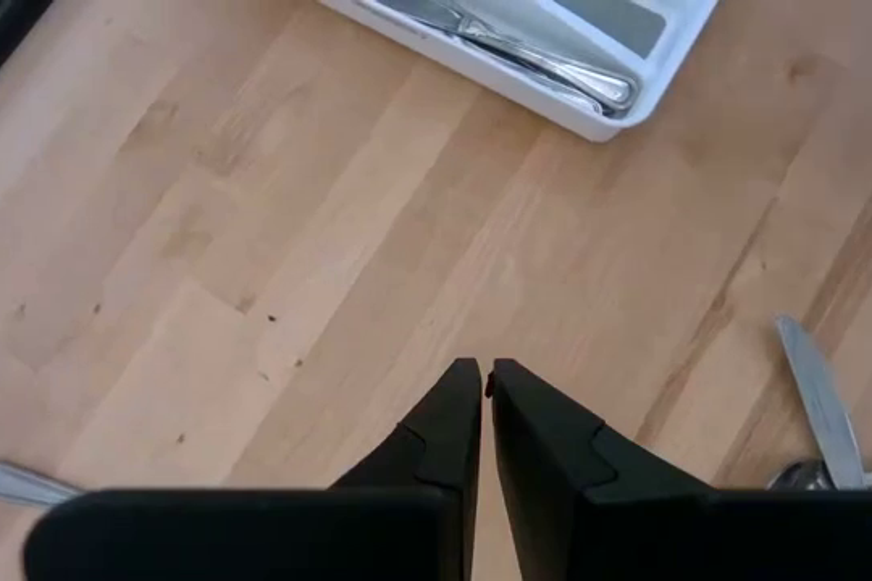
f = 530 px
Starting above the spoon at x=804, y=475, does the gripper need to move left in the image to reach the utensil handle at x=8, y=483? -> yes
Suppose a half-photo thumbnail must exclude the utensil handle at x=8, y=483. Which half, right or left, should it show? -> right
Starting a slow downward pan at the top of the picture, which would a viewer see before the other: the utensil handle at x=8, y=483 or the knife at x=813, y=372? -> the knife
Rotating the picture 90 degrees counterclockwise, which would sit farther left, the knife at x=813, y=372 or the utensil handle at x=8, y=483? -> the knife
